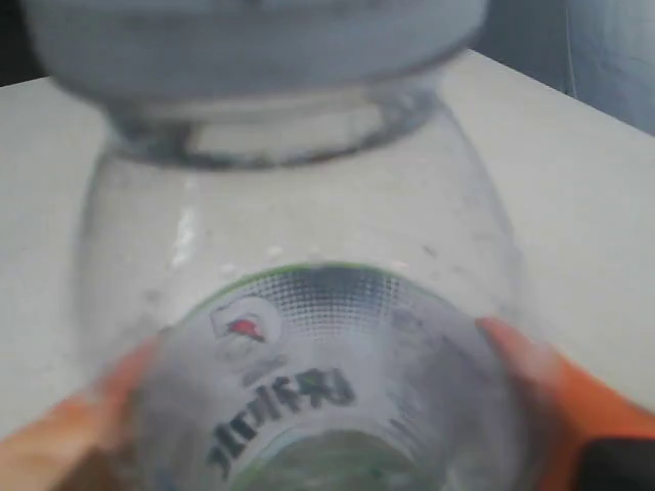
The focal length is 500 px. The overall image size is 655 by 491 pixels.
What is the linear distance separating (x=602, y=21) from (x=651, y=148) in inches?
6.76

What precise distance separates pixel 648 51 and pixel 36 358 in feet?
1.809

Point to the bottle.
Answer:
(306, 234)

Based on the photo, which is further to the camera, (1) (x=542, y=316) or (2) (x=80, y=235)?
(2) (x=80, y=235)

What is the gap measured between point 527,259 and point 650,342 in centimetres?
8.0

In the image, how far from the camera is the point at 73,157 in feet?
1.531

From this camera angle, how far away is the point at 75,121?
526 millimetres

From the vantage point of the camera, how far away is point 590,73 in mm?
545

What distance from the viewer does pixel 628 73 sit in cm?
49.8

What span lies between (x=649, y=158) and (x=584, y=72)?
0.186 m

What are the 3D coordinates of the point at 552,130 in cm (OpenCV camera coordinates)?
(20.0, -8.3, 44.9)

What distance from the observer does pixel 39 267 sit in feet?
1.147

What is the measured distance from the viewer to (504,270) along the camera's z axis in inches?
12.34

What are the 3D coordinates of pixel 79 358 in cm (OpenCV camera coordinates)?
(-13.8, 7.5, 28.4)

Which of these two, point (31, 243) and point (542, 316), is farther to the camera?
point (31, 243)

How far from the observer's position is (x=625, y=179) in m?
0.386

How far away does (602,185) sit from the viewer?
0.382 meters

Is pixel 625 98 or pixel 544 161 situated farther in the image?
pixel 625 98
